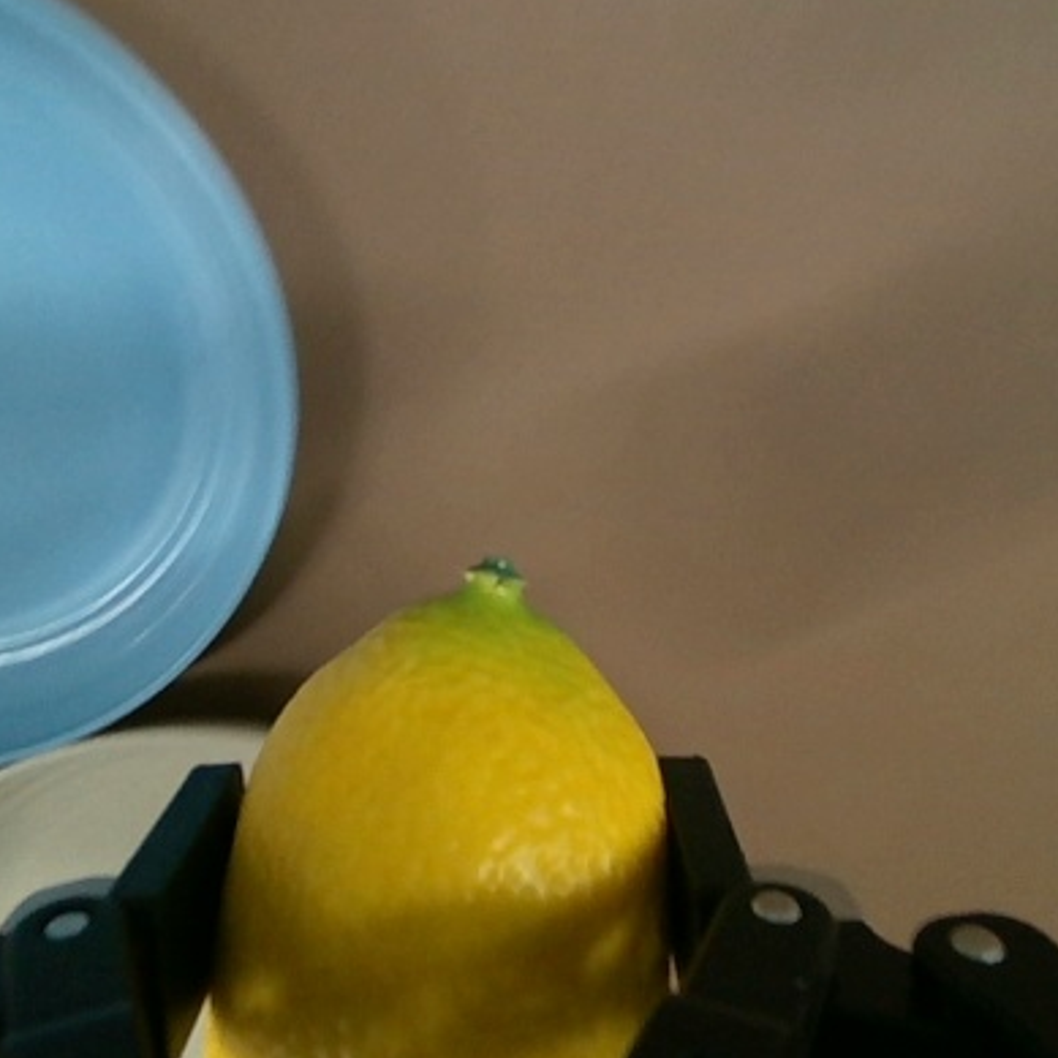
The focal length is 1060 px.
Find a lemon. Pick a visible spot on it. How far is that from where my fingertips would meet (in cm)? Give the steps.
Where the fingertips would meet: pixel (451, 798), depth: about 16.4 cm
Lemon: pixel (441, 836), depth: about 11.9 cm
Ahead = object depth - fingertip depth = 11.9 - 16.4 = -4.5 cm
Right of the fingertips: about 0.2 cm
Down from the fingertips: about -1.2 cm
Straight-line distance = sqrt(ahead^2 + right^2 + down^2) = sqrt((-4.5)^2 + 0.2^2 + (-1.2)^2) = 4.7 cm
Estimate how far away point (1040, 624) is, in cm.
30.4
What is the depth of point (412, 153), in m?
0.25
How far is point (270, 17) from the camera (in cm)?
23.9
